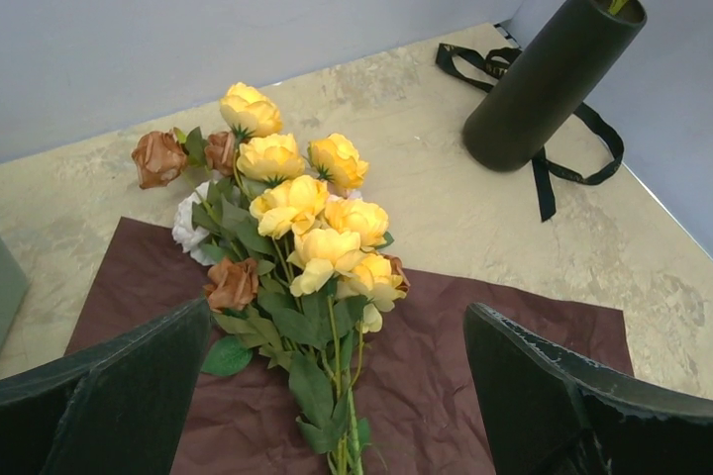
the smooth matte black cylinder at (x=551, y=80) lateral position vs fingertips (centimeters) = right: 20.8
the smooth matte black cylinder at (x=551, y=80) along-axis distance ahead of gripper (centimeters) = 33.6
